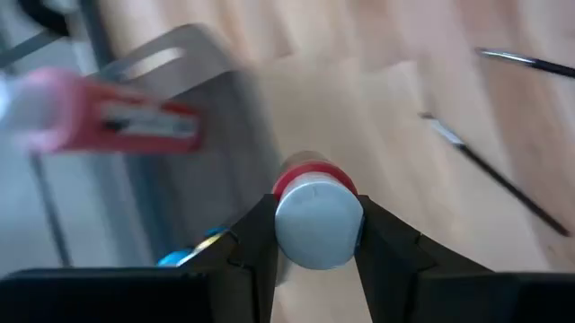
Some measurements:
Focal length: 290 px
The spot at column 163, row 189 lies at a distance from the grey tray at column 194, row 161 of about 4.8 cm.
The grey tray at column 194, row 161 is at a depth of 29.9 cm.
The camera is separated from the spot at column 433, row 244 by 6.9 cm.
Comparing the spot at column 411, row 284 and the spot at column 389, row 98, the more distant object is the spot at column 389, row 98.
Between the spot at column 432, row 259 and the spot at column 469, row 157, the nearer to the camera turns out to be the spot at column 432, row 259.
